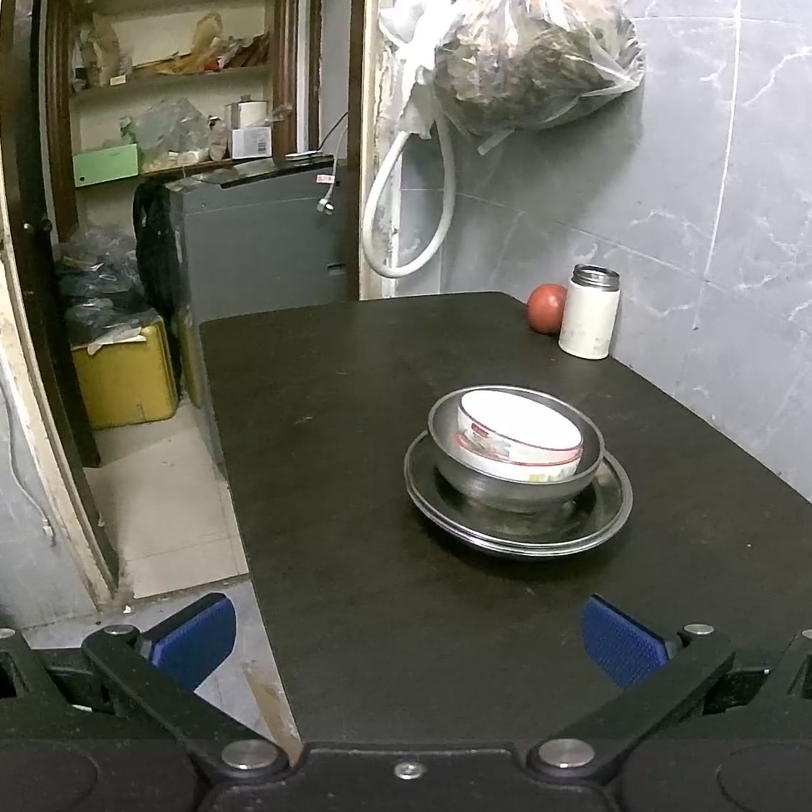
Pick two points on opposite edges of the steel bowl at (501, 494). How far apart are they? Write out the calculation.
True size ≈ 11.8 cm
Opposite edges: (428, 428), (597, 468)
Size in pixels = √((597 - 428)² + (468 - 428)²) = 174 px
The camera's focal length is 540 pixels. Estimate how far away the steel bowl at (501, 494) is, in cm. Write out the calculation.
Depth = focal length · true size / size in pixels = 540 · 11.8 / 174 = 36.6 cm
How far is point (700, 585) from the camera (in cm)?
33.1
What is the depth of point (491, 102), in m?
0.531
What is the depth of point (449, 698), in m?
0.264
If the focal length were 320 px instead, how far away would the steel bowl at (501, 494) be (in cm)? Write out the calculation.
Depth = focal length · true size / size in pixels = 320 · 11.8 / 174 = 21.7 cm
